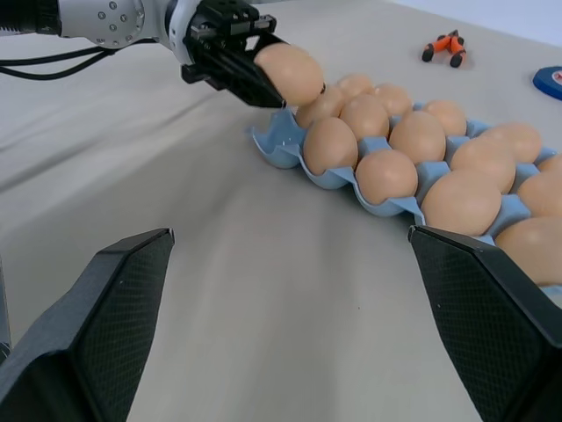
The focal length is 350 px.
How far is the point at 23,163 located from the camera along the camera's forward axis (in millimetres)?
288

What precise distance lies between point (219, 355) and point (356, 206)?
0.480ft

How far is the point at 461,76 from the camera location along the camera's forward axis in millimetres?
464

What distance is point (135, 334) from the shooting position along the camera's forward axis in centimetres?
7.4

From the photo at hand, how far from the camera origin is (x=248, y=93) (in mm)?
265

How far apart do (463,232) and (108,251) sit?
0.648 ft

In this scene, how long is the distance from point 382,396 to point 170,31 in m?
0.27

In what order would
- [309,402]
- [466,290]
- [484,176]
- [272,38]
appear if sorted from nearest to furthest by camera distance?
[466,290] → [309,402] → [484,176] → [272,38]

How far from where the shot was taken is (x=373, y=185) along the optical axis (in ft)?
0.74

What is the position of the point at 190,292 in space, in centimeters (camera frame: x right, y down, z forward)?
(-5.0, 4.8, 20.1)

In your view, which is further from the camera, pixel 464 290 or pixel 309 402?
pixel 309 402

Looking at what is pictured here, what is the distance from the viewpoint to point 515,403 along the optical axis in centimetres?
6.0

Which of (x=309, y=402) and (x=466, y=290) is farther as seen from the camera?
(x=309, y=402)

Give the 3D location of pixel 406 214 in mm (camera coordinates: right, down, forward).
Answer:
(96, 4, 257)

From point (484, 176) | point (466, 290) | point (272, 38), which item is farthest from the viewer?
point (272, 38)

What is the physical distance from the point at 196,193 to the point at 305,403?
0.545 feet

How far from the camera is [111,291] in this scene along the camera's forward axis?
0.211ft

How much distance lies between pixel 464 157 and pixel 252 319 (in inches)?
7.10

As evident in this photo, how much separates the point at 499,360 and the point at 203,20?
0.27m

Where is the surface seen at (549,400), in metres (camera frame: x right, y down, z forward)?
(0.045, 0.032, 0.057)

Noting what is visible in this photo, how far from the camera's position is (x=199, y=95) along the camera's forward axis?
0.39m

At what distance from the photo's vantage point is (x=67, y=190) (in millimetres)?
266
